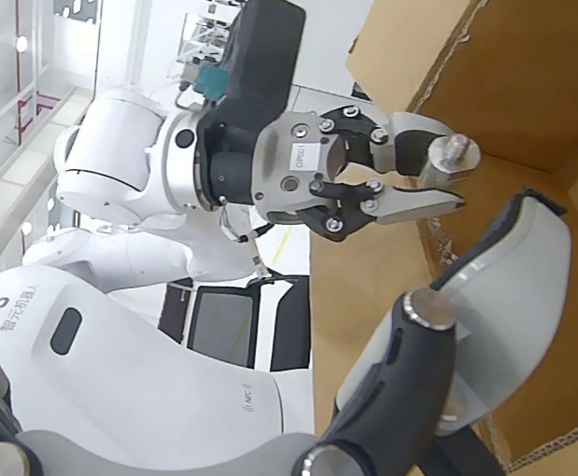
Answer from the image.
Work out how far the spot at (x=56, y=390) is from the camera's viewpoint.
roughly 44.1cm

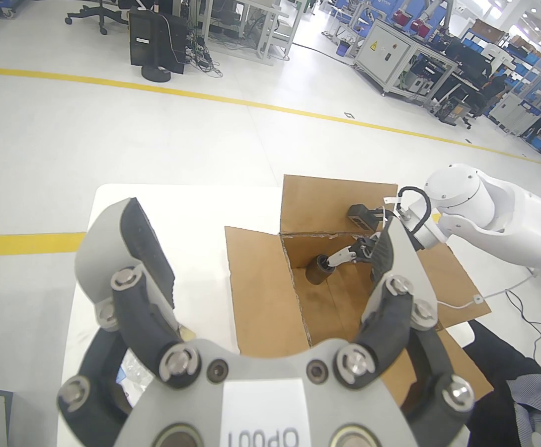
Work out how far the spot at (x=423, y=151) is from the camera's viewpoint.
roughly 307.0cm

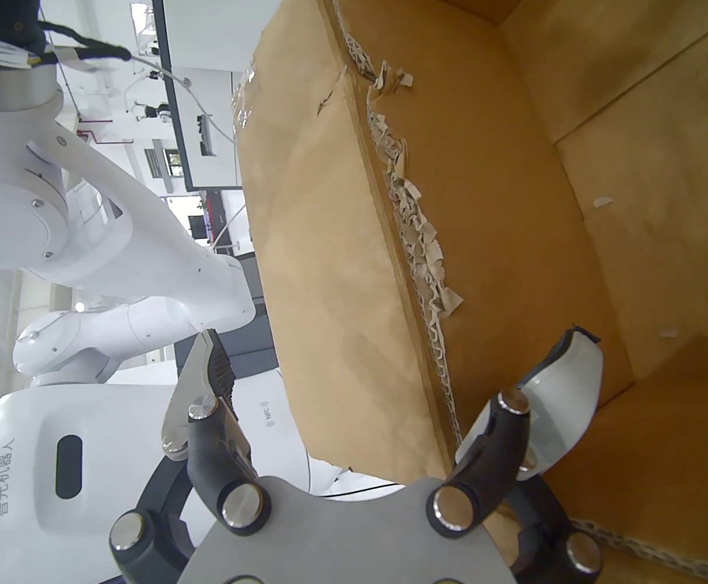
Work out how far the spot at (x=84, y=513) is from the camera's viewpoint.
roughly 26.7cm

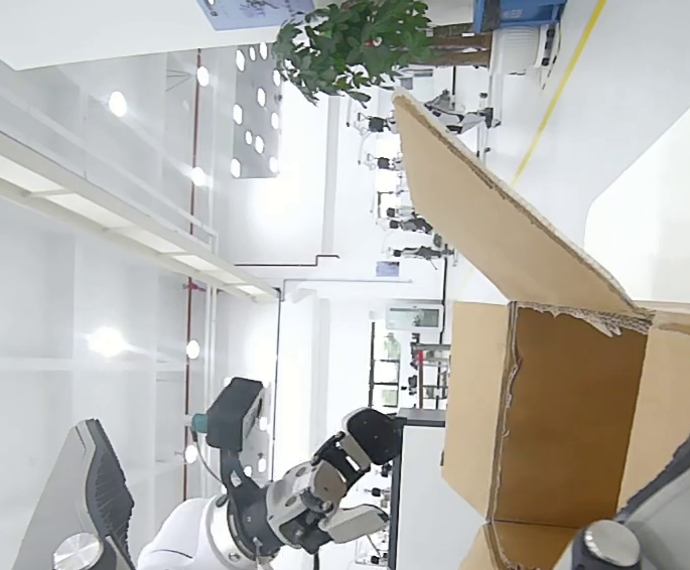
Work out how far the spot at (x=539, y=11) is from the camera's viewpoint.
roughly 255.3cm

